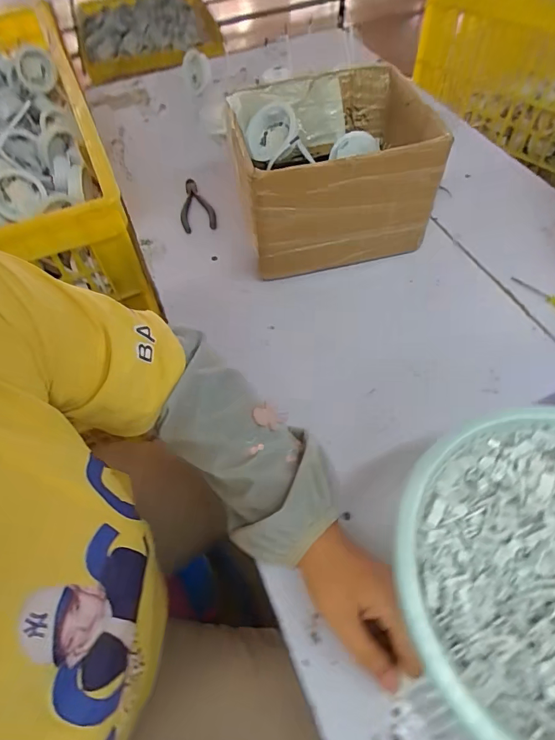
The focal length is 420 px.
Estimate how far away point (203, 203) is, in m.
0.647
